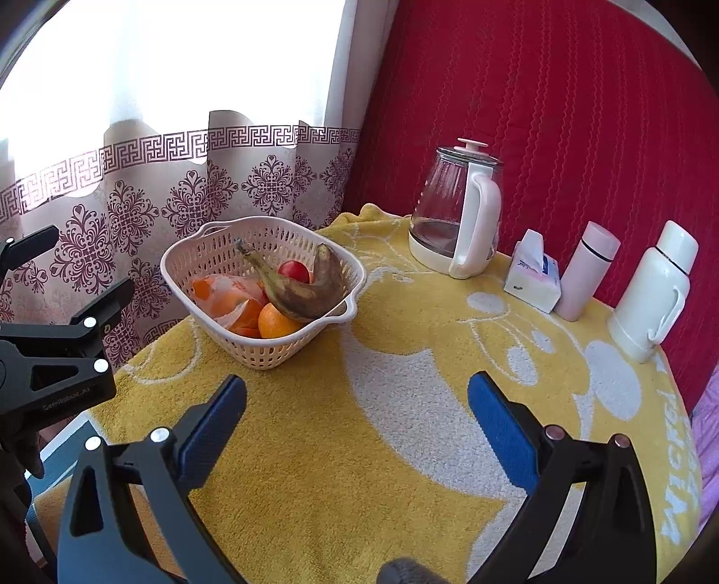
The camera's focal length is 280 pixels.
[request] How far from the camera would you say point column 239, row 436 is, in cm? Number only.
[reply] 16.8
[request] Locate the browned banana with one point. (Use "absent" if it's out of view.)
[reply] column 310, row 292
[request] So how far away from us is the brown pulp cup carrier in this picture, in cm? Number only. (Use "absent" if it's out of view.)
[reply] absent
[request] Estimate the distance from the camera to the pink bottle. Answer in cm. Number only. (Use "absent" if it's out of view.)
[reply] 31.2
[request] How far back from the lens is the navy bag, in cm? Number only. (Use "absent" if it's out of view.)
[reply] absent
